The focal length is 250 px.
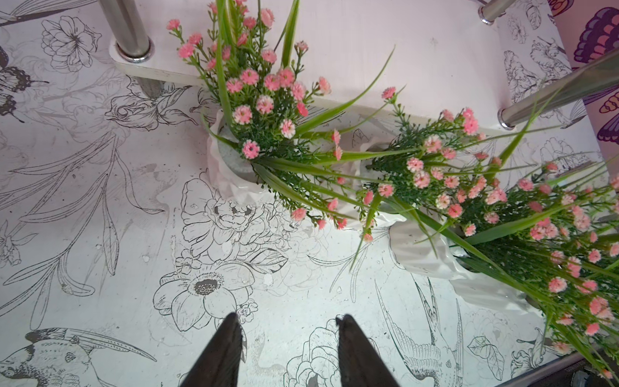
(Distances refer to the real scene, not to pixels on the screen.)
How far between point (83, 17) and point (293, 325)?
40.1cm

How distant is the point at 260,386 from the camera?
25.6cm

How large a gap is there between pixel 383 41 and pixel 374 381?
342mm

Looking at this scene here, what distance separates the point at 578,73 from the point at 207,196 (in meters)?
0.423

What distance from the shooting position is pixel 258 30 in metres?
0.159

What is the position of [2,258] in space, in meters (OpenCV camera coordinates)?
(-0.273, 0.055, 0.201)

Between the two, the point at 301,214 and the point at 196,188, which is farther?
the point at 196,188

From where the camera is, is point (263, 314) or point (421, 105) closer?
point (263, 314)

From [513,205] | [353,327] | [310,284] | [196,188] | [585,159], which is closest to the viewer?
[353,327]

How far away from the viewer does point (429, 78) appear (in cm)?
32.8

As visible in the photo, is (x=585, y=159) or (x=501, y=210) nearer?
(x=501, y=210)

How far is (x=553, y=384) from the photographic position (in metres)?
0.377

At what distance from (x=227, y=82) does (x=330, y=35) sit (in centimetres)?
19.6

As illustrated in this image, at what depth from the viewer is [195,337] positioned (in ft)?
0.799

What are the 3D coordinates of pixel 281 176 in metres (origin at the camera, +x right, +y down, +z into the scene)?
(-0.020, -0.011, 0.170)

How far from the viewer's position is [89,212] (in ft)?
0.753

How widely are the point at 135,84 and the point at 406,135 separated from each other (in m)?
0.289

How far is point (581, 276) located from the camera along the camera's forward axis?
210mm

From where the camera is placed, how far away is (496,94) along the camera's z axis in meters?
0.368

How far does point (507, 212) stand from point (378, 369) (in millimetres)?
207

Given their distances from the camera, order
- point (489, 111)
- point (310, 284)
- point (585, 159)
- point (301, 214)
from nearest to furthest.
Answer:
point (301, 214), point (310, 284), point (489, 111), point (585, 159)

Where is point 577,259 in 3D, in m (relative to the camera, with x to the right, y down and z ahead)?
(0.205, 0.047, 0.209)

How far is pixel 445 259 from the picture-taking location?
0.273 meters
